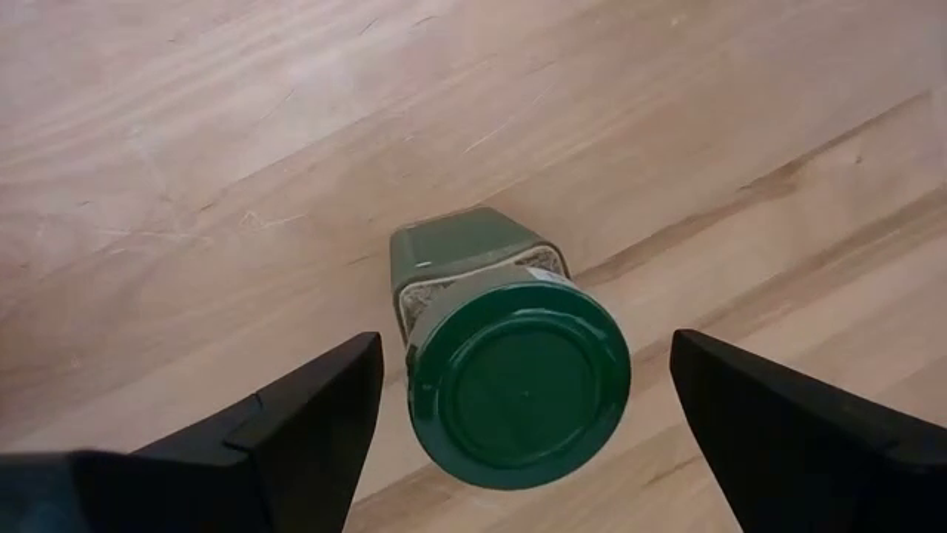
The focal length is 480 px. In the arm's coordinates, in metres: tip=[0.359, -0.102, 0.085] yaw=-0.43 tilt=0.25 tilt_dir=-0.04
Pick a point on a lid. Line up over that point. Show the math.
Lid: at (521, 367)
Going straight down, the gripper lands at: (521, 354)
Offset right in the image ≈ -0.006 m
Offset up in the image ≈ 0.007 m (measured in the arm's xy plane; from this camera angle, the point appears below the landing spot)
Image right, in the arm's axes = (cos(yaw), sin(yaw)) = (cos(-0.43), sin(-0.43)) = (0.909, -0.417)
Image up, in the arm's axes = (-sin(yaw), cos(yaw)) = (0.417, 0.909)
Move = offset right · image right + offset up · image up = -0.006 · (0.909, -0.417) + 0.007 · (0.417, 0.909) = (-0.003, 0.009) m
Target = tip + move = (0.359, -0.102) + (-0.003, 0.009) = (0.356, -0.093) m
Length of the move = √((-0.003)² + 0.009²) = 0.009 m
Lined up already (within 0.02 m)? 0.009 < 0.02, so yes
